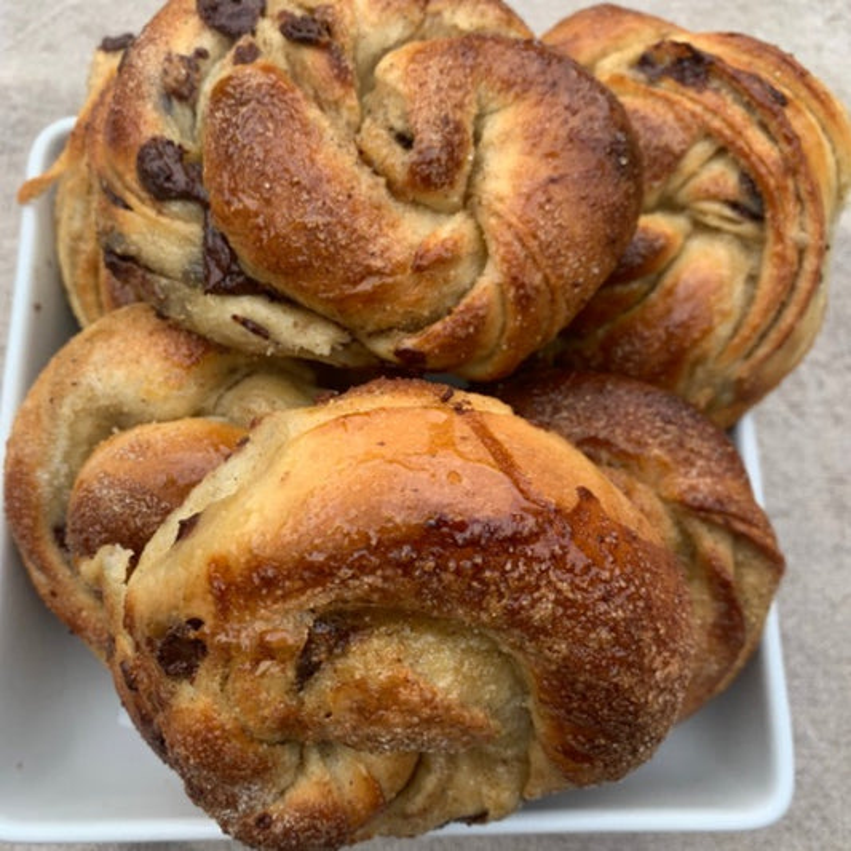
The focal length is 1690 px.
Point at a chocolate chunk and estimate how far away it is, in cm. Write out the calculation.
Location: (224, 267)
Endpoints: (205, 219), (238, 294)
Apparent size = sqrt((238 - 205)^2 + (294 - 219)^2) = 82 px
Physical size: about 1.7 cm
Distance from the camera = focal length * physical size / apparent size = 1690 * 1.7 / 82 = 35.0 cm
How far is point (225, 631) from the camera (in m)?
0.316
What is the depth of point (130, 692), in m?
0.340
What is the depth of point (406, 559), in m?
0.309
